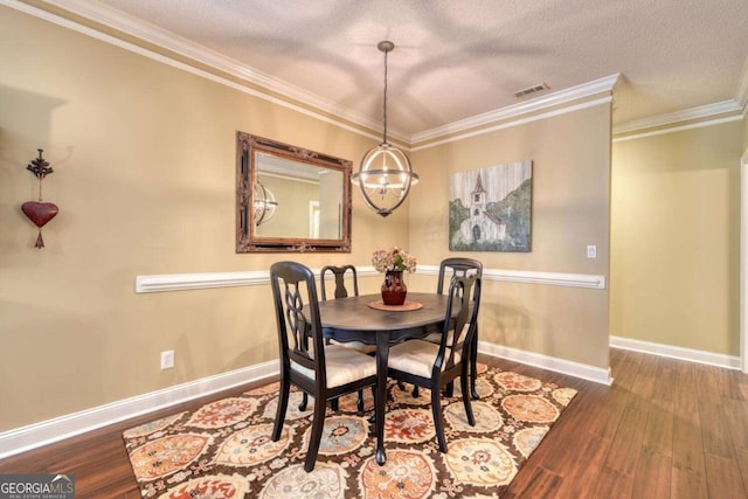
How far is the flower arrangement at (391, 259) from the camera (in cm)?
229.3
